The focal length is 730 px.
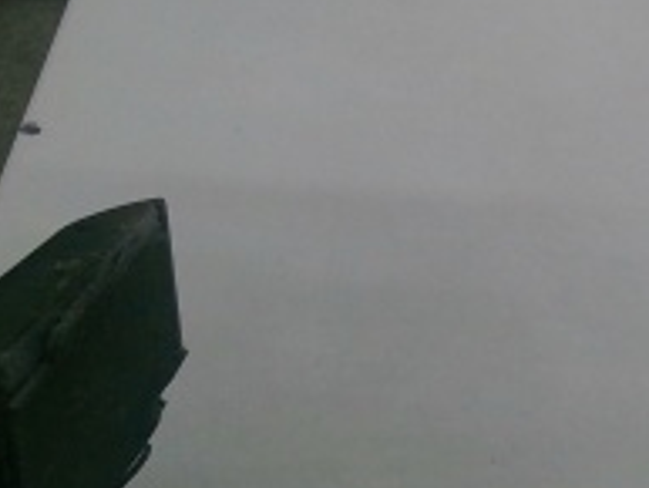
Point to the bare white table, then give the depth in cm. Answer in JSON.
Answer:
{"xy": [465, 102], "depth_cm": 18.5}

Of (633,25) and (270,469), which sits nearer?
(270,469)

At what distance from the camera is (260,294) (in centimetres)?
14.8

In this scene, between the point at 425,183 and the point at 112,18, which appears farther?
the point at 112,18

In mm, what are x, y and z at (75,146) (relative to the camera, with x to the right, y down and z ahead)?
(-54, -22, 170)

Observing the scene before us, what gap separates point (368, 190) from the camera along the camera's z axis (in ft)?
0.544

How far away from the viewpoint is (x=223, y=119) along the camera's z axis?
0.177m

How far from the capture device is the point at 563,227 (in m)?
0.162

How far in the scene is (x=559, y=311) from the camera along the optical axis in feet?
0.486

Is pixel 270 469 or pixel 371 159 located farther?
pixel 371 159

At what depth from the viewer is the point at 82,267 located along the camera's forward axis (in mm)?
79

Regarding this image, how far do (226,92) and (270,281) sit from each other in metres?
0.056

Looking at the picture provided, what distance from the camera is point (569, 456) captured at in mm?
130

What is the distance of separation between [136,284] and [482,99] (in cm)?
12.6

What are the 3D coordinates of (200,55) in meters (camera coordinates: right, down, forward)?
(-0.031, -0.048, 0.191)

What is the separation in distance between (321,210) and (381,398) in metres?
0.046

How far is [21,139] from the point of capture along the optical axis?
17.3cm

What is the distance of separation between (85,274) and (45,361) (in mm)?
12
